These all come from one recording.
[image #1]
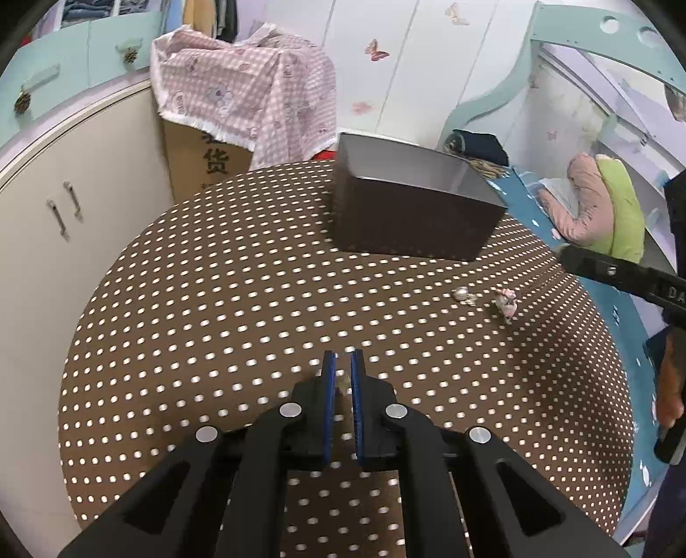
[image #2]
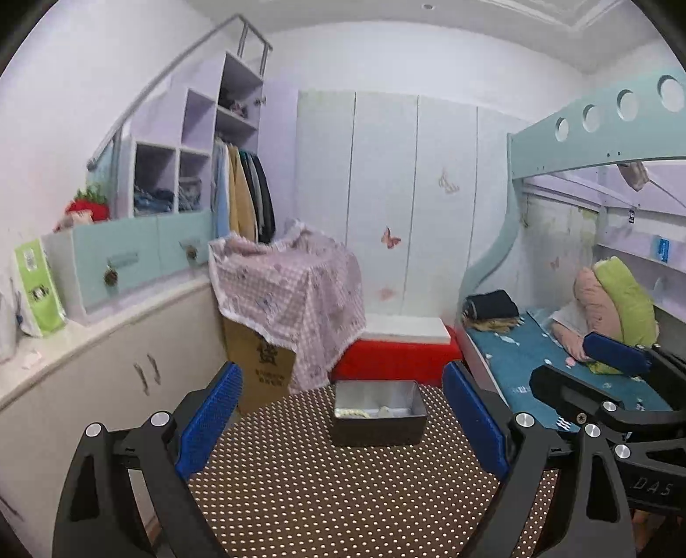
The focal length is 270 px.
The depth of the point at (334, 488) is 11.5 in.
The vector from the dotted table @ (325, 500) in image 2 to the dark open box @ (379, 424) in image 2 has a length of 5.5 in.
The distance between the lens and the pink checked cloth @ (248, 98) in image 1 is 23.9 in.
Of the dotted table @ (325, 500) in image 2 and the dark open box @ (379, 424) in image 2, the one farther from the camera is the dark open box.
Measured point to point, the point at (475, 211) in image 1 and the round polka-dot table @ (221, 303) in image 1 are 8.1 in apart.
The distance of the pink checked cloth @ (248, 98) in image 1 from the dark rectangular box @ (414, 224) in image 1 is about 27.6 in.
